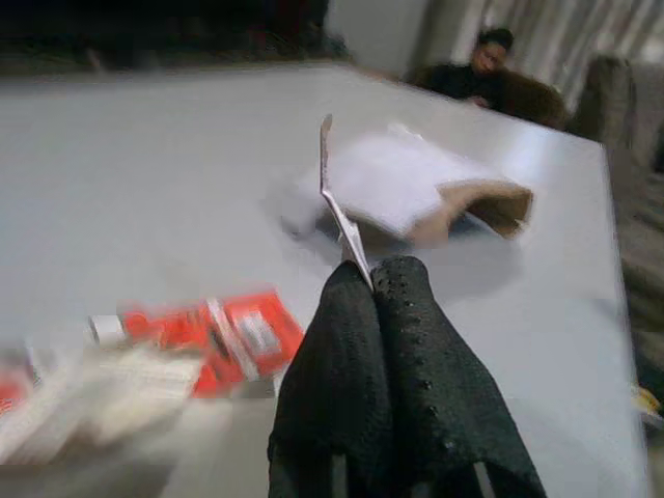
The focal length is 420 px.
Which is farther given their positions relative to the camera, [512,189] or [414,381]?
[512,189]

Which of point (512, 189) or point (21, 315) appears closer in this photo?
point (21, 315)

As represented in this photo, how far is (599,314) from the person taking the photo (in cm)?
33.9

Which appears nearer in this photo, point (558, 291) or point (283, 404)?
point (283, 404)

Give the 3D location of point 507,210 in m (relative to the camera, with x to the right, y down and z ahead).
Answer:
(0.175, -0.038, 0.412)

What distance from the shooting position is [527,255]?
0.400m

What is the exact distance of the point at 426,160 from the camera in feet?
1.277

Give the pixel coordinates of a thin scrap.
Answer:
(338, 214)

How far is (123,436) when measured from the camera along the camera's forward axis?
0.591 feet

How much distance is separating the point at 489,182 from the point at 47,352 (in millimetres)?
338

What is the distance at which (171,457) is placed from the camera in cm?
18.0

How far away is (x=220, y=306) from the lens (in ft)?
0.879

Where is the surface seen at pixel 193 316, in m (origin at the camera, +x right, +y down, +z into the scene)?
(-0.083, 0.041, 0.255)

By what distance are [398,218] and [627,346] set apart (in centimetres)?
19.8

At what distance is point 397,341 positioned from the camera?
6.6 centimetres

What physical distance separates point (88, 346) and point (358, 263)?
0.190 metres

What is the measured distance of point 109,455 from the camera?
0.566 feet
